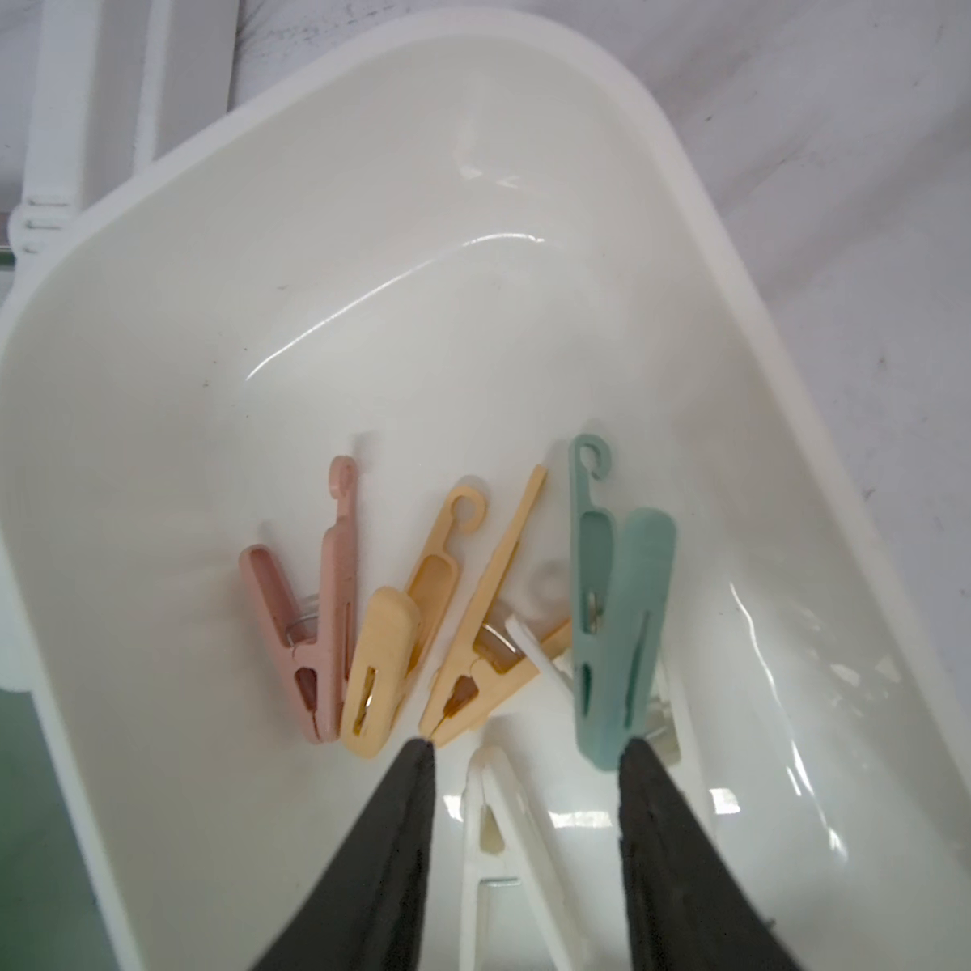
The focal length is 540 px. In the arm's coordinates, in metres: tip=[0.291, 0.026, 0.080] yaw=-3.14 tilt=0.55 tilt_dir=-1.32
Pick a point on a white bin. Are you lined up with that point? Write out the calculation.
White bin: at (101, 337)
Spot straight below the gripper: (557, 673)
Offset right in the image ≈ -0.108 m
Offset up in the image ≈ 0.081 m
Image right, in the arm's axes = (cos(yaw), sin(yaw)) = (cos(-3.14), sin(-3.14)) = (-1.000, -0.002)
Image up, in the arm's axes = (-sin(yaw), cos(yaw)) = (0.002, -1.000)
Move = offset right × image right + offset up × image up = -0.108 × (-1.000, -0.002) + 0.081 × (0.002, -1.000) = (0.108, -0.081) m
New position = tip + move = (0.291, 0.026) + (0.108, -0.081) = (0.399, -0.055) m
Length of the move = √(0.108² + (-0.081)²) = 0.135 m
Lined up (within 0.02 m)? 0.135 ≥ 0.02, so no
